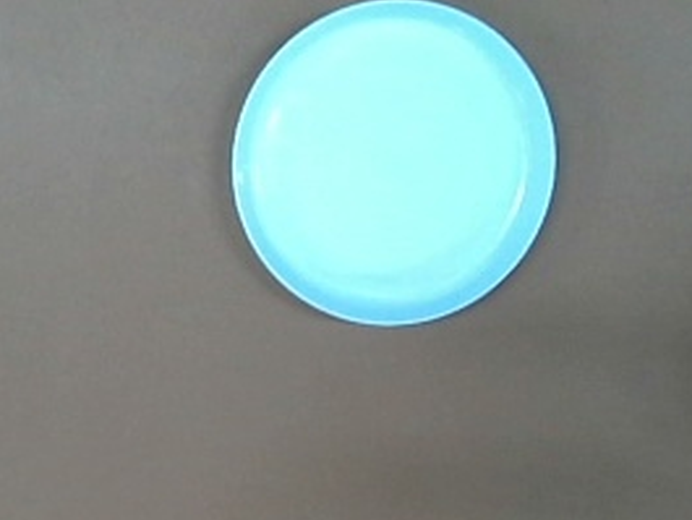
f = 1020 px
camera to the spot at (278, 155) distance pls approximately 61.0 cm
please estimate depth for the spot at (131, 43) approximately 60.9 cm
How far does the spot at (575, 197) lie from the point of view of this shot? approximately 62.9 cm
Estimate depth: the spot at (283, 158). approximately 61.0 cm
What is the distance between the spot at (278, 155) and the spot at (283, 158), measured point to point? approximately 0.3 cm
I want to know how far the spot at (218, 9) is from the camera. approximately 61.0 cm
